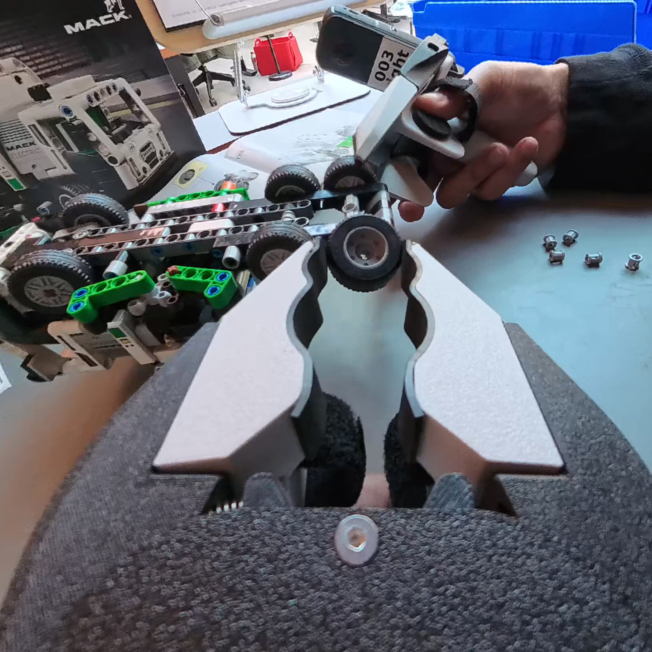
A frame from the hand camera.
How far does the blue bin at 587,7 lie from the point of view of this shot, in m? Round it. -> Roughly 0.28 m from the viewpoint.
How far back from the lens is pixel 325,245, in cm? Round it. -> Estimated at 14 cm.
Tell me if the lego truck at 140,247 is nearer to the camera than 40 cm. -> yes
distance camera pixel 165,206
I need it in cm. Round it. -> The camera is 21 cm from pixel 165,206.
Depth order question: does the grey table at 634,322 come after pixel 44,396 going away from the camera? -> no
